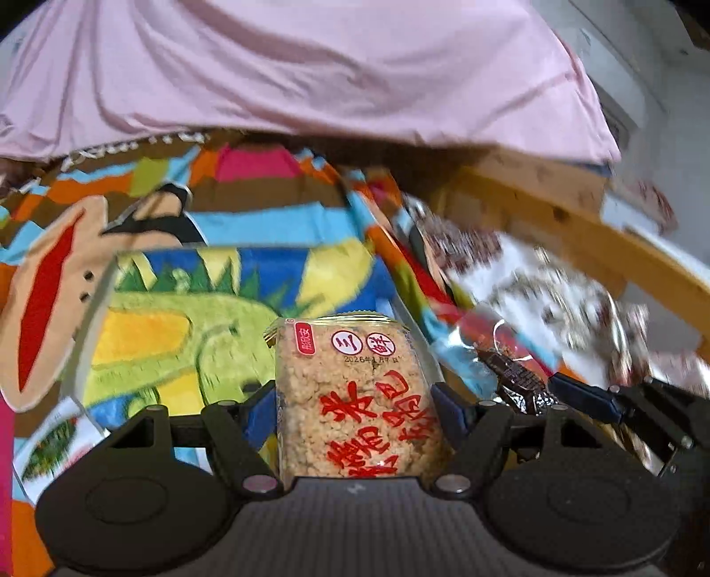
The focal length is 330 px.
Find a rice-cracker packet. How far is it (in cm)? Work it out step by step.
Pixel: (355, 399)
Opposite edges: (277, 398), (430, 394)
Span in pixels = √((430 - 277)² + (398 - 394)²) = 153 px
Real span ≈ 6.6 cm
Depth = focal length × real span / span in pixels = 330 × 6.6 / 153 = 14.2 cm
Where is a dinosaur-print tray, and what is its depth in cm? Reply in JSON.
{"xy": [187, 311], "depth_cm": 34.5}
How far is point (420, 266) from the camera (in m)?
0.473
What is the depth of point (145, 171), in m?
0.420
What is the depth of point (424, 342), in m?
0.326
